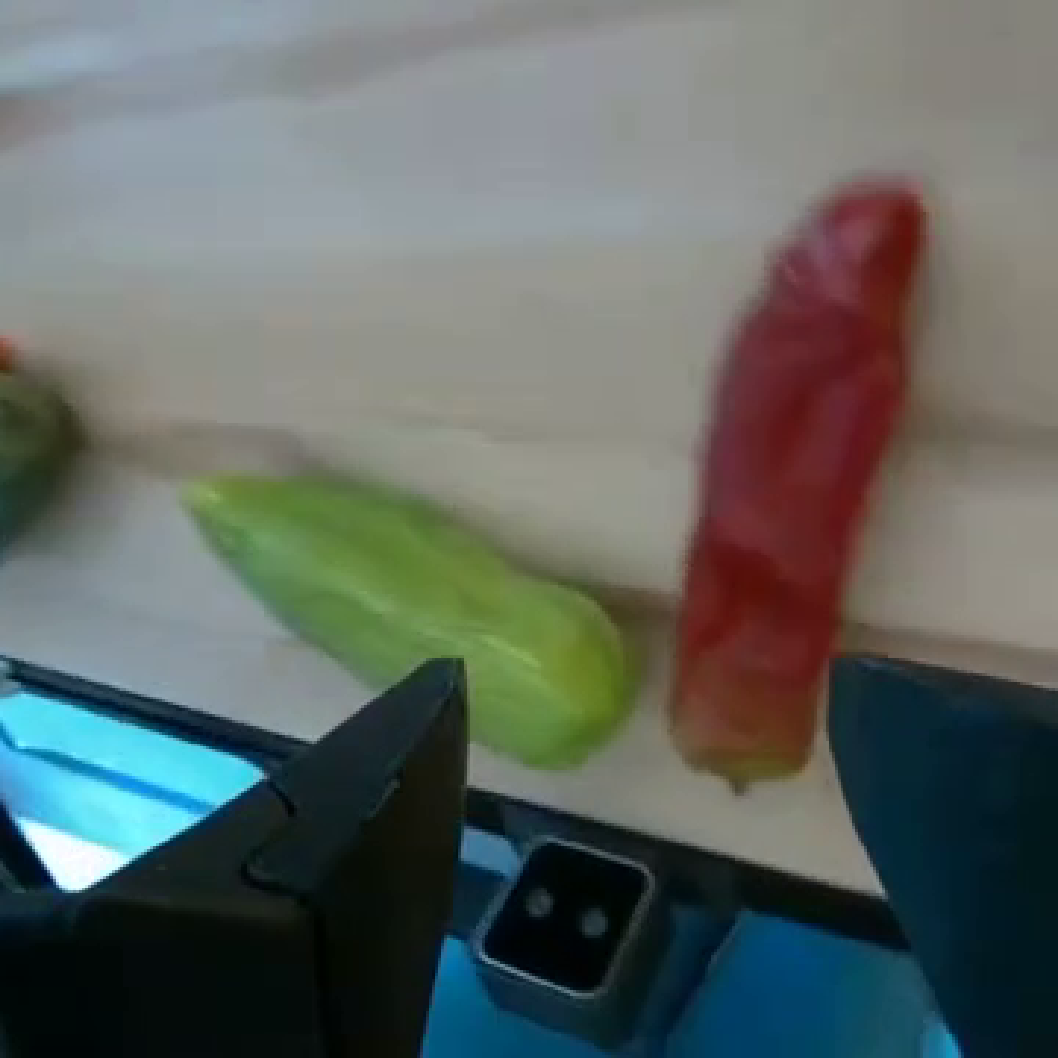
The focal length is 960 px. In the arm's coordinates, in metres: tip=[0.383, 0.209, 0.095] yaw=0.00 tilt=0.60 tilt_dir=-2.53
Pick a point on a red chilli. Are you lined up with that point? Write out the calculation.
Red chilli: at (800, 483)
Going straight down, the gripper lands at: (838, 408)
Gap right in the image ≈ -0.004 m
Gap up in the image ≈ -0.015 m
Image right, in the arm's axes = (cos(yaw), sin(yaw)) = (cos(0.00), sin(0.00)) = (1.000, 0.000)
Image up, in the arm's axes = (-sin(yaw), cos(yaw)) = (0.000, 1.000)
Move = gap right × image right + gap up × image up = -0.004 × (1.000, 0.000) + (-0.015) × (0.000, 1.000) = (-0.004, -0.015) m
New position = tip + move = (0.383, 0.209) + (-0.004, -0.015) = (0.379, 0.194) m
Distance to move = √((-0.004)² + (-0.015)²) = 0.016 m
Lined up (within 0.02 m)? 0.016 < 0.02, so yes
